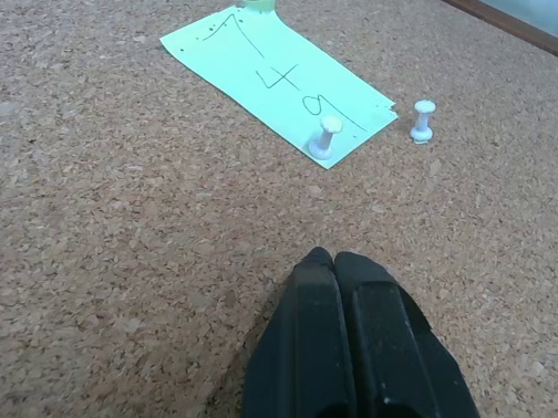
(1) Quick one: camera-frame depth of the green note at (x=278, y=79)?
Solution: 15.6 cm.
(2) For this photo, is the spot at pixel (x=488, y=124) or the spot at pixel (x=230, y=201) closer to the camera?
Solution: The spot at pixel (x=230, y=201).
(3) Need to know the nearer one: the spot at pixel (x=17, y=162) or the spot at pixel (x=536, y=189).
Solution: The spot at pixel (x=17, y=162).
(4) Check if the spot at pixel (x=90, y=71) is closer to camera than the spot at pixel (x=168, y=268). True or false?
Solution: False.
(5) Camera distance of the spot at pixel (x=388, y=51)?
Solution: 18.9 cm.
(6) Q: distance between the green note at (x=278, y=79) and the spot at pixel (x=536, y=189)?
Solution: 9.8 cm.
